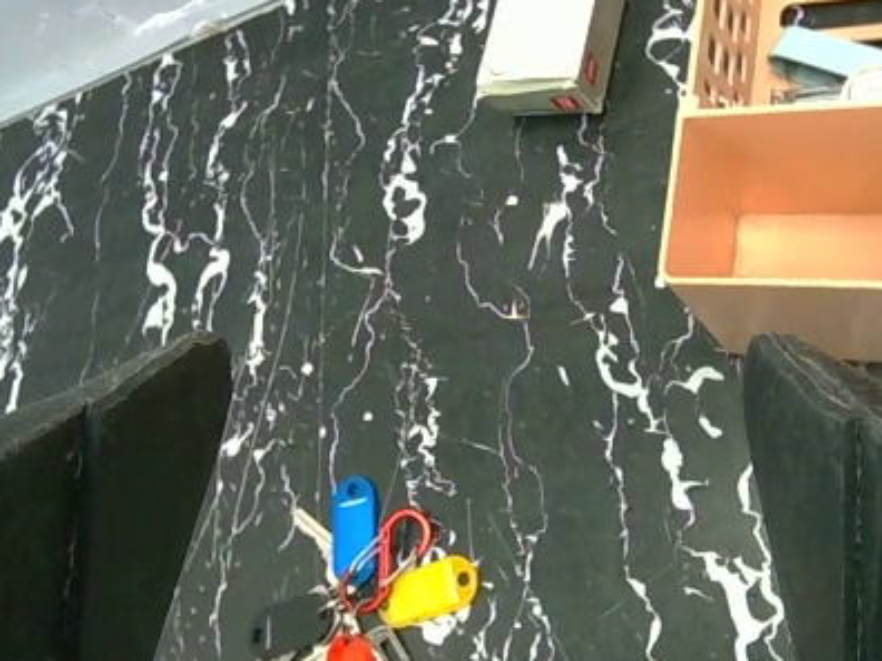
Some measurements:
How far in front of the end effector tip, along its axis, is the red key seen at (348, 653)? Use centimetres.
2.4 centimetres
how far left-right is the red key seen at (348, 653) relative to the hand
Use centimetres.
7.0 centimetres to the left
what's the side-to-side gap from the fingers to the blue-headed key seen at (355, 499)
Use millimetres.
72 millimetres to the left
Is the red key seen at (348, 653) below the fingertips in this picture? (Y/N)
Y
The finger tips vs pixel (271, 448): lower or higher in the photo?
Higher
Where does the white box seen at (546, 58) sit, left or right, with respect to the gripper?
Right
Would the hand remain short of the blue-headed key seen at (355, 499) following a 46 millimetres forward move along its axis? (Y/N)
Y
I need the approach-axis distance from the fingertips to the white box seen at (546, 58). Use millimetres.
248 millimetres
